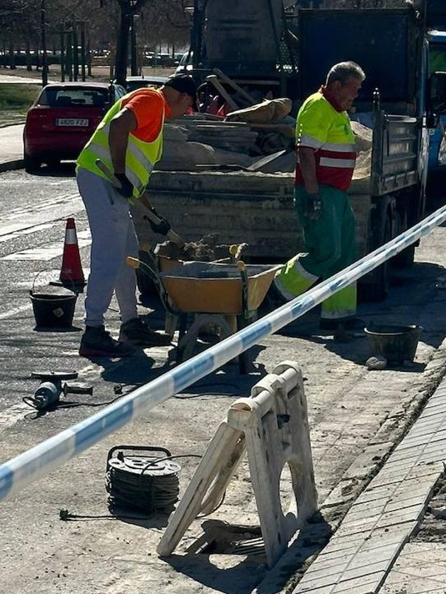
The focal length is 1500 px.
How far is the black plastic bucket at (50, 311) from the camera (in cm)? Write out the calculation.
Edge pixels: (30, 298), (77, 298)
Actual span ≈ 35.3 cm
Span in the image = 77 − 30 = 47 px
Distance from the camera = focal length × actual span ÷ span in the image = 1500 × 35.3 ÷ 47 = 1126.6 cm
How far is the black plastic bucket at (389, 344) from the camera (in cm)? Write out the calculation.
Edge pixels: (364, 330), (420, 330)
Actual span ≈ 37.6 cm
Span in the image = 420 − 364 = 56 px
Distance from the camera = focal length × actual span ÷ span in the image = 1500 × 37.6 ÷ 56 = 1007.1 cm
